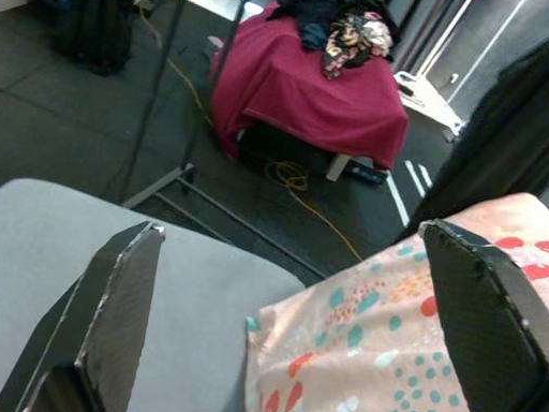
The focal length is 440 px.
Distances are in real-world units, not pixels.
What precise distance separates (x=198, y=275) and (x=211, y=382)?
6.68 inches

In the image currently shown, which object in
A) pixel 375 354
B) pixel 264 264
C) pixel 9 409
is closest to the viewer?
pixel 9 409

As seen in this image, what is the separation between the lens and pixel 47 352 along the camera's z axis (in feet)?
0.23

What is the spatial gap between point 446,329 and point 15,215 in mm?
649

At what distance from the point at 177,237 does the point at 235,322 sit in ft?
0.56

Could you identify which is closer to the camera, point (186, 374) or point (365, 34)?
point (186, 374)

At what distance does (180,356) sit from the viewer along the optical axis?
1.771 feet

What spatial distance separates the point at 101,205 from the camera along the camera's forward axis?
2.303ft

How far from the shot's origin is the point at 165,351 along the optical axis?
53.6 cm

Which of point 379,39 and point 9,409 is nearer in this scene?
point 9,409

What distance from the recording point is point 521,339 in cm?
7.5

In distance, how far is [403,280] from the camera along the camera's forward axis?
1.541 feet

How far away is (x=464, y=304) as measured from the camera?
93 millimetres

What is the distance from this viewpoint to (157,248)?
112 millimetres

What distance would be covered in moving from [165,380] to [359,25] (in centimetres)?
145.3

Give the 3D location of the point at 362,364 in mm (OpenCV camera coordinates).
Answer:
(75, 136, 386)

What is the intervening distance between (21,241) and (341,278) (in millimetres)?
423

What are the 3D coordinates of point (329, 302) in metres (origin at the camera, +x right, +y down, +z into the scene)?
(0.066, 0.116, 0.542)

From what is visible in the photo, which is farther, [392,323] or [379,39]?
[379,39]

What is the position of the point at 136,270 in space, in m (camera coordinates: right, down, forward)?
(-0.029, 0.014, 0.094)

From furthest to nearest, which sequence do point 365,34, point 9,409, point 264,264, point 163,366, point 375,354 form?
point 365,34, point 264,264, point 163,366, point 375,354, point 9,409

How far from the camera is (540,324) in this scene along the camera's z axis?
0.07 meters

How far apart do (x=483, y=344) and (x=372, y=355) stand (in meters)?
0.33
